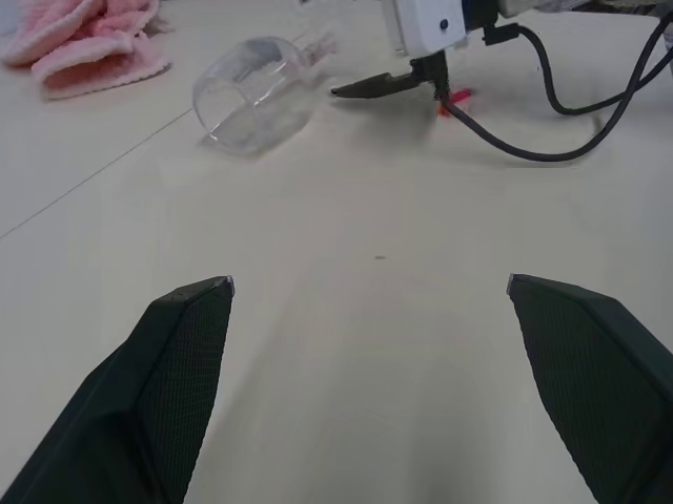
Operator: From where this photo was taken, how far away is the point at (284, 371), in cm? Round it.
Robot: 18 centimeters
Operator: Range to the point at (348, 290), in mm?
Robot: 215 millimeters
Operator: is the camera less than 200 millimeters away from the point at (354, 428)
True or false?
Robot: true
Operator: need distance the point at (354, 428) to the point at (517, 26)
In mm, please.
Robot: 277 millimeters
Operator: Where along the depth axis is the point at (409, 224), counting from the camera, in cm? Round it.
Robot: 25 centimeters
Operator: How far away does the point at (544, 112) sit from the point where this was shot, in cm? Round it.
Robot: 33 centimeters
